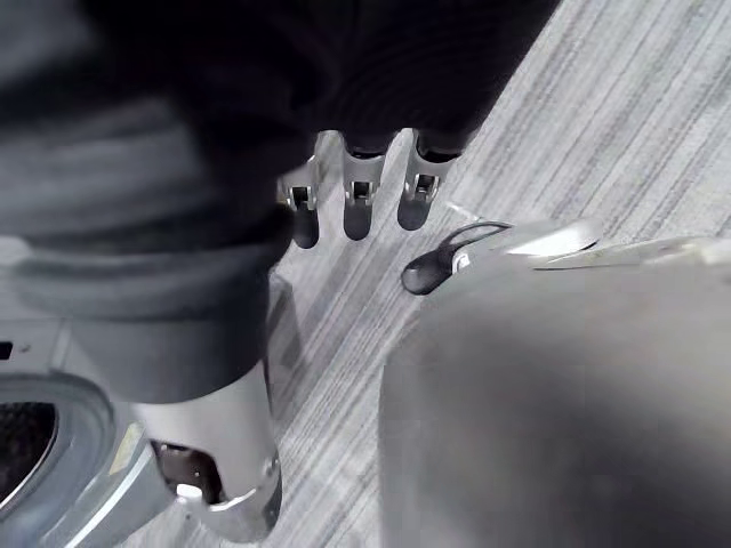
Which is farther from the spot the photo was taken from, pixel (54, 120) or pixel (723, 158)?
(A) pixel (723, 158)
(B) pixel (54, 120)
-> A
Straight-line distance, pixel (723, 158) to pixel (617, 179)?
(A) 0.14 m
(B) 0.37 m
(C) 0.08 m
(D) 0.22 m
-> A
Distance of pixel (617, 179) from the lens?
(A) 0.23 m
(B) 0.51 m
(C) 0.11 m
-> B
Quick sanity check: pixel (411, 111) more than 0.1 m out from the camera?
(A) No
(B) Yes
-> A
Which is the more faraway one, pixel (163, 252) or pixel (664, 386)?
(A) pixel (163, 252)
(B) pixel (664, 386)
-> B
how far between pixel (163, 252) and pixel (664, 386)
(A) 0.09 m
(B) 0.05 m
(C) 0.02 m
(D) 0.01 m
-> A
